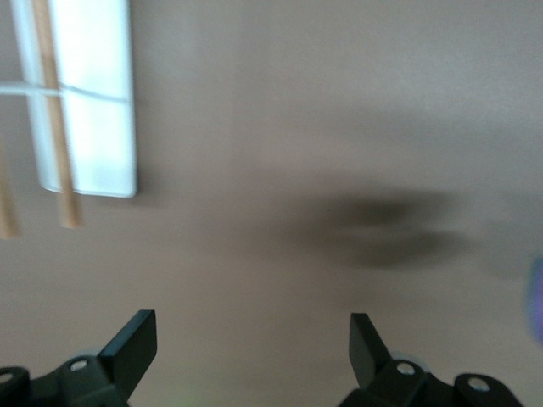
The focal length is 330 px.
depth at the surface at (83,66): 35 cm
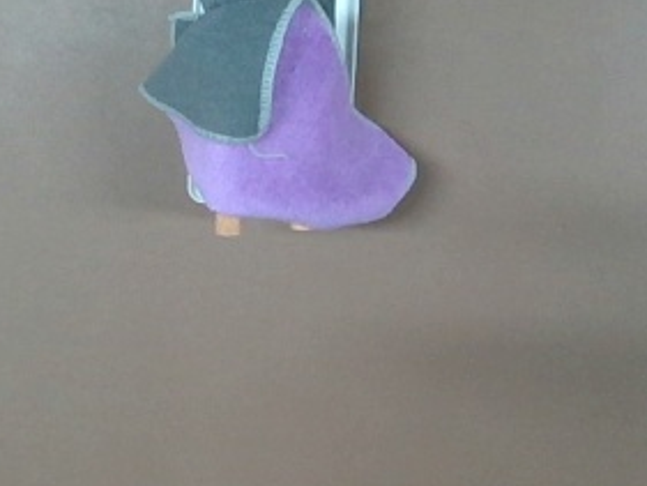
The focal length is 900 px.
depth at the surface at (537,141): 59 cm
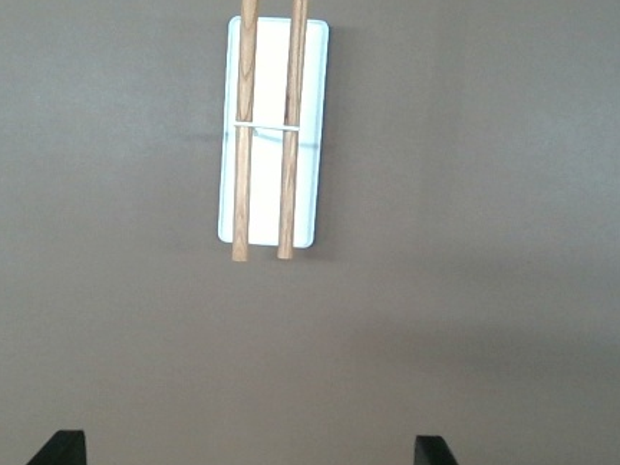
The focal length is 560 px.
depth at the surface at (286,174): 51 cm
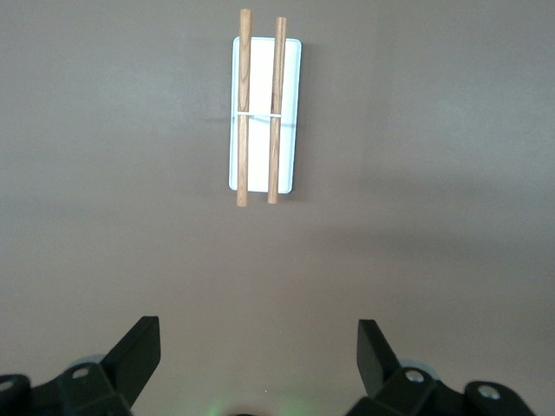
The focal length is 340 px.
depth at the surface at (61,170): 58 cm
